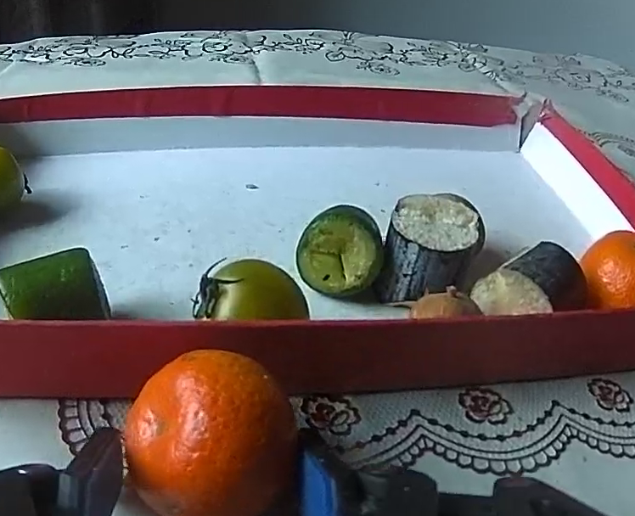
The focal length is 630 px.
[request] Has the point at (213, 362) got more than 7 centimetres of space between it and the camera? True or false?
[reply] true
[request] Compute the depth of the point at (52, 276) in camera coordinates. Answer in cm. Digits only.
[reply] 17.6
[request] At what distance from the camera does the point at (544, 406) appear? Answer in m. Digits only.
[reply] 0.200
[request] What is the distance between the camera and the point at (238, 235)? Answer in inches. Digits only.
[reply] 10.3
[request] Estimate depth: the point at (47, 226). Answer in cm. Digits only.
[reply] 25.5
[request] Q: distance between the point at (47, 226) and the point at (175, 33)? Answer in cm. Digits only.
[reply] 36.4
